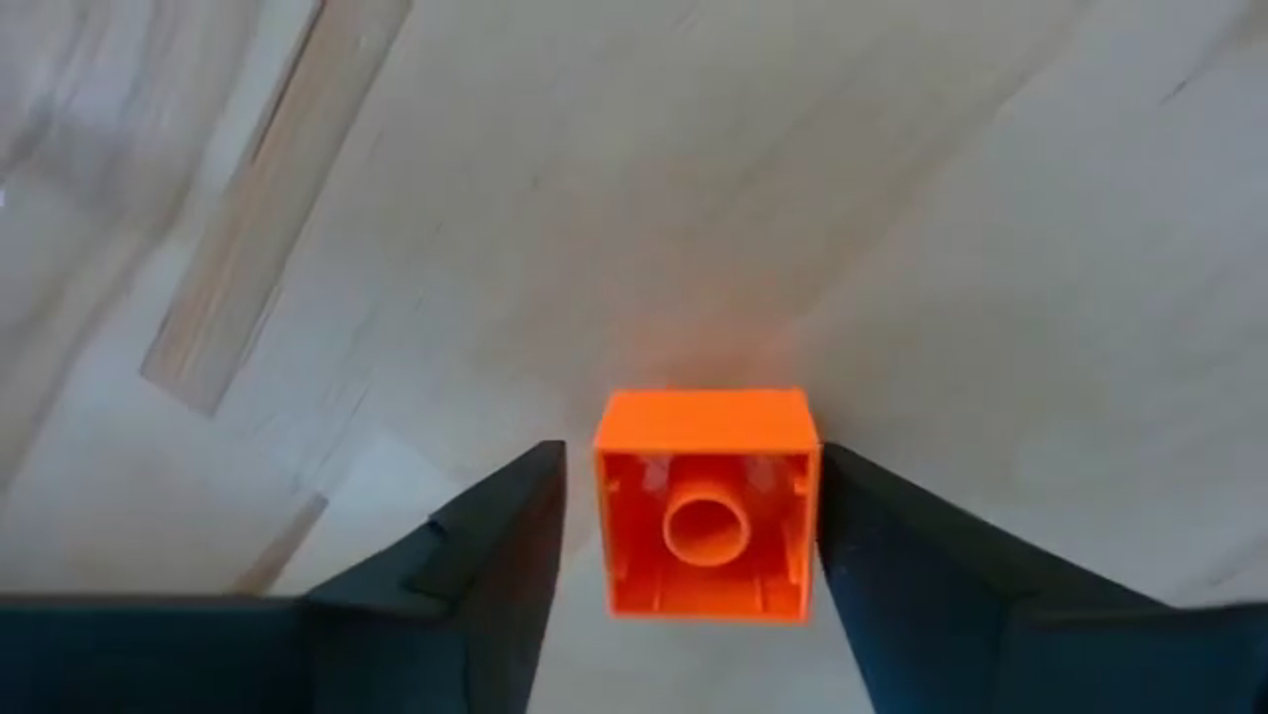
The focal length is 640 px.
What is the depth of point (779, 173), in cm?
10.1
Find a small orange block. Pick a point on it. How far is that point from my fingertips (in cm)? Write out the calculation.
Where the fingertips would meet: pixel (697, 475), depth ≈ 11.0 cm
Small orange block: pixel (706, 455), depth ≈ 9.5 cm
Ahead = object depth - fingertip depth = 9.5 - 11.0 = -1.5 cm
Right of the fingertips ≈ 0.0 cm
Down from the fingertips ≈ -0.5 cm
Straight-line distance = √(ahead² + right² + down²) = √((-1.5)² + 0.0² + (-0.5)²) = 1.6 cm
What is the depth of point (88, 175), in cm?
10.9
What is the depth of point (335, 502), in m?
0.132
